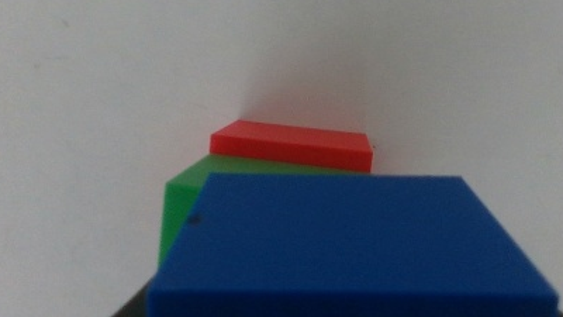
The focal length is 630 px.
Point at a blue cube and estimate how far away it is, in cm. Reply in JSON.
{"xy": [348, 285], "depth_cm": 8.6}
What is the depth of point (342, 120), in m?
0.240
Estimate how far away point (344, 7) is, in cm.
23.8
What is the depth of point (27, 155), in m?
0.249
